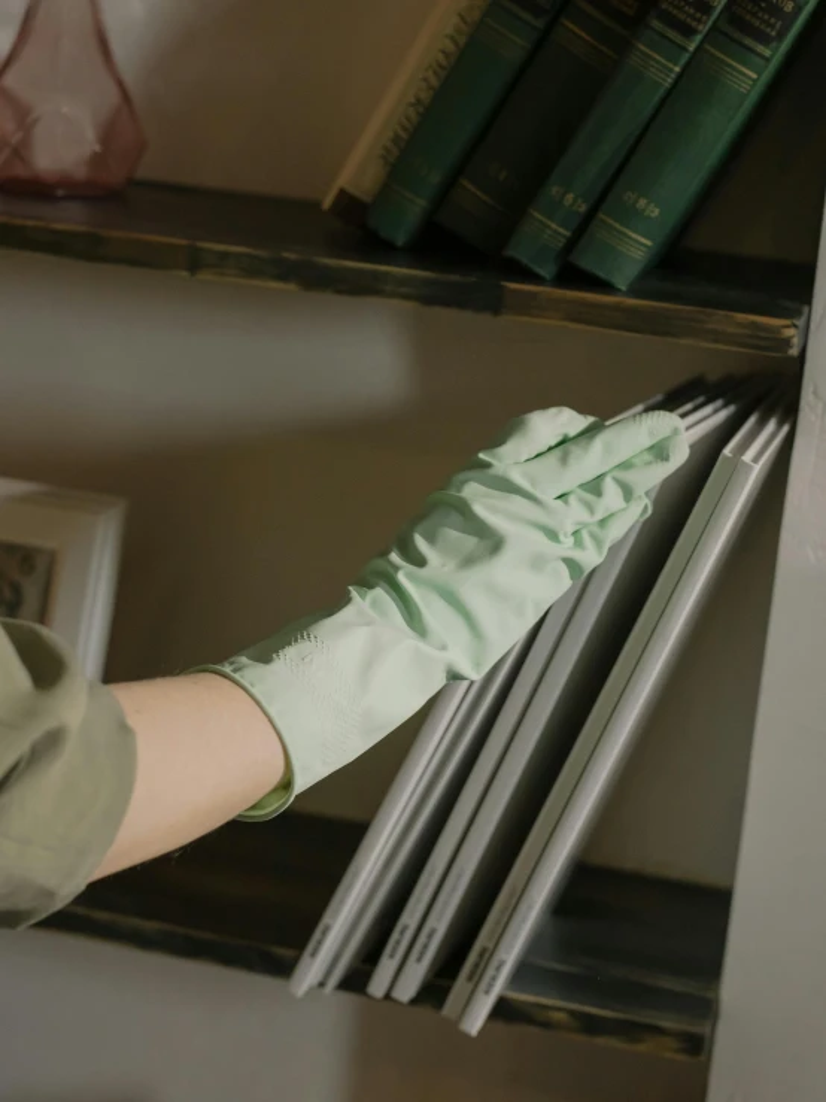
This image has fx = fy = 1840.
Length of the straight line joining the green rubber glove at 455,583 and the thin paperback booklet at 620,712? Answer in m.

Estimated: 0.115 m.

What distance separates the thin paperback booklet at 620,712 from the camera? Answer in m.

Maybe 0.829 m.

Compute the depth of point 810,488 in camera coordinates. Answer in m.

That's 0.824 m.

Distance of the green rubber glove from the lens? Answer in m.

About 0.767 m.

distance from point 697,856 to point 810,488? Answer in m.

Looks like 0.276 m.

